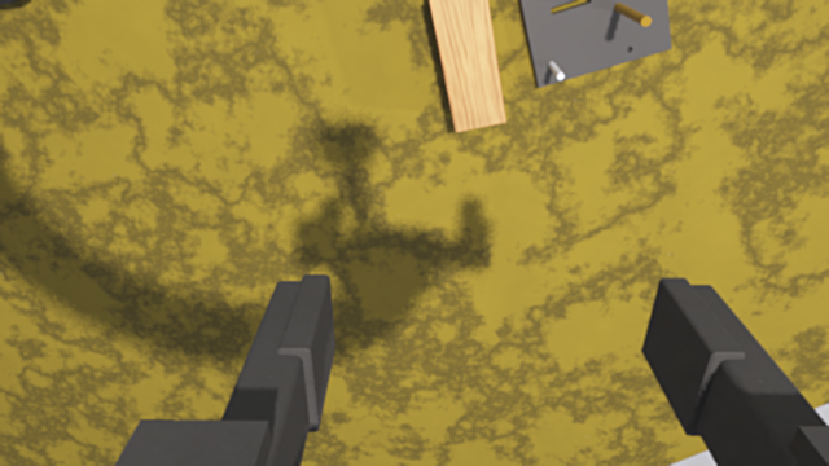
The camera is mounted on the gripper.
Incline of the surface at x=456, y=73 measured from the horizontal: 0°
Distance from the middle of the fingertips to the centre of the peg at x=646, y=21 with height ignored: 0.121 m
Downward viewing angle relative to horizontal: 60°
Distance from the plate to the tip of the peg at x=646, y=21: 0.060 m
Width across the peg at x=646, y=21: 0.006 m
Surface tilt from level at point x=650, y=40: 0°
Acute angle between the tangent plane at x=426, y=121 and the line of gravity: 90°
